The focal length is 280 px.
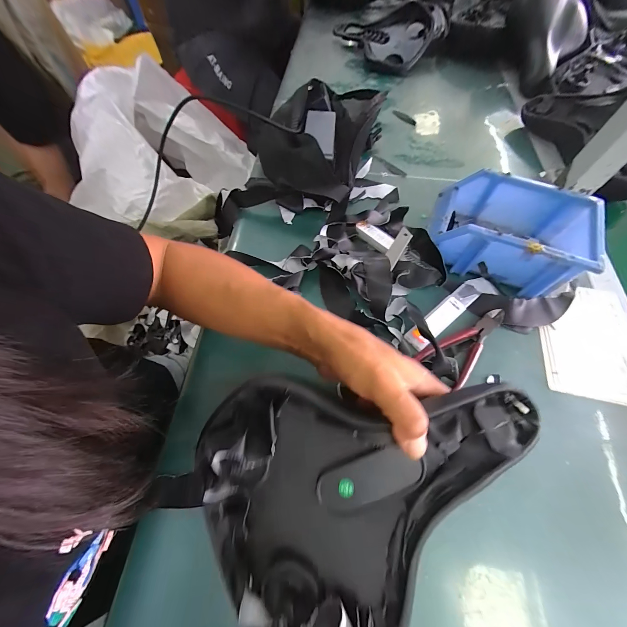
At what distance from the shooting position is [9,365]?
5.22 inches

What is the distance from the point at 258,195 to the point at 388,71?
547 mm

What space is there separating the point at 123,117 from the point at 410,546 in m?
1.251

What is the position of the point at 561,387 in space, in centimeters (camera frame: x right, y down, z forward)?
(27.7, 8.3, 30.9)

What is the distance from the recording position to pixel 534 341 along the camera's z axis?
331 millimetres

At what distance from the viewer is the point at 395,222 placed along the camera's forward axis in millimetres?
409

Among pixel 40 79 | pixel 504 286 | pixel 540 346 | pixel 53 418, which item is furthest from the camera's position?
pixel 40 79

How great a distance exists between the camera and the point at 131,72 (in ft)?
3.202

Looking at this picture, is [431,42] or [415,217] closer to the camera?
[415,217]

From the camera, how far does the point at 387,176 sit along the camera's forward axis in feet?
1.527

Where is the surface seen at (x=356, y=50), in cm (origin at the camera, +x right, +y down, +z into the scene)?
(11.8, -71.4, 75.2)

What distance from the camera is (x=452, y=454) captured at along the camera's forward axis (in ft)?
0.620

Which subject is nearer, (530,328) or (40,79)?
(530,328)

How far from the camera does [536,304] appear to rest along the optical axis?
0.350 metres

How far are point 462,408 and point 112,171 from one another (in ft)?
3.796

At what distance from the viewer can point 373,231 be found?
0.394m

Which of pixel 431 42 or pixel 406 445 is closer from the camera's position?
pixel 406 445

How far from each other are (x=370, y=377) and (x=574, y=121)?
65.2 cm

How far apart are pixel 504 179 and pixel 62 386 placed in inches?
19.30

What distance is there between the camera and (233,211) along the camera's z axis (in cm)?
43.3

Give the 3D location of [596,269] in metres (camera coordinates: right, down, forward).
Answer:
(0.298, -0.046, 0.291)

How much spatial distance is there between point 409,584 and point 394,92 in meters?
0.834

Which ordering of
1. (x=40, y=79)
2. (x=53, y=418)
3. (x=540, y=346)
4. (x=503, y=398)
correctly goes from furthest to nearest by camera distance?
(x=40, y=79) > (x=540, y=346) > (x=503, y=398) > (x=53, y=418)
